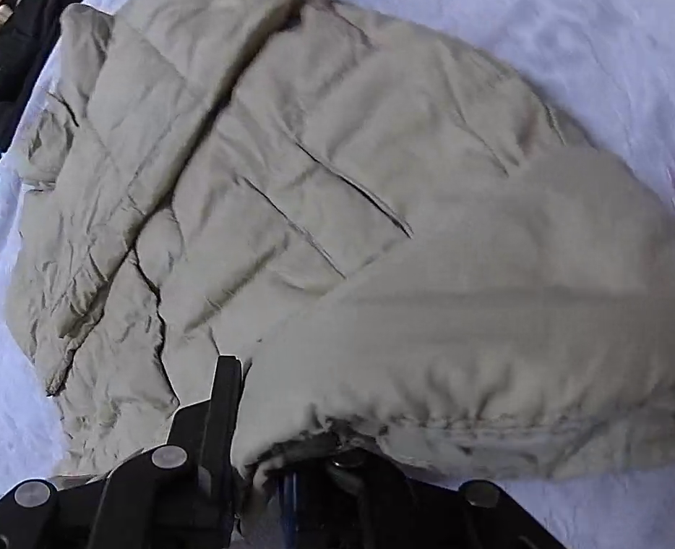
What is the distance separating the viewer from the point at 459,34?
21.1 cm

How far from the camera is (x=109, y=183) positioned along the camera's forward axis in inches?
12.76

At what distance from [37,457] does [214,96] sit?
1.853 ft

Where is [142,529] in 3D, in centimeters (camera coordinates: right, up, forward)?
(-2.9, -4.2, 5.8)

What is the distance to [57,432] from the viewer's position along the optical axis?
0.449 m

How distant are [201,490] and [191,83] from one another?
0.268 meters

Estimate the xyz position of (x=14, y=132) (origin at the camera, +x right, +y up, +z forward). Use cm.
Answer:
(-50.3, 22.7, 54.3)

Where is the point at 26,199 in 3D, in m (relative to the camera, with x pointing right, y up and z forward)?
(-0.364, 0.089, 0.427)

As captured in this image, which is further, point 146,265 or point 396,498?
point 146,265

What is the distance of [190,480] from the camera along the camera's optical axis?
7.5 cm

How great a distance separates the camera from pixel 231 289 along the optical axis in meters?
0.238

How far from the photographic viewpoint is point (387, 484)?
76 millimetres

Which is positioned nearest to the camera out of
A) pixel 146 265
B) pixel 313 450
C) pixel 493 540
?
pixel 493 540

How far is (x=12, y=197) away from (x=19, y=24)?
310 mm

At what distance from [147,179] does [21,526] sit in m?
0.284

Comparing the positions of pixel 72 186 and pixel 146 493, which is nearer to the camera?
pixel 146 493

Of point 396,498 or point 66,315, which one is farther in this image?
point 66,315

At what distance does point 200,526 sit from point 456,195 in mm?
158

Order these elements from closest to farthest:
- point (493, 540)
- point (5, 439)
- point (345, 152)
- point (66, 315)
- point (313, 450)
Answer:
point (493, 540)
point (313, 450)
point (345, 152)
point (66, 315)
point (5, 439)

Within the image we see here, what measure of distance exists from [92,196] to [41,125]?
138mm

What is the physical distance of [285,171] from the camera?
0.726 feet

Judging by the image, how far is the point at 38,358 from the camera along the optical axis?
409mm

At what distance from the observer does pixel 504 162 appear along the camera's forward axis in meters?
0.173
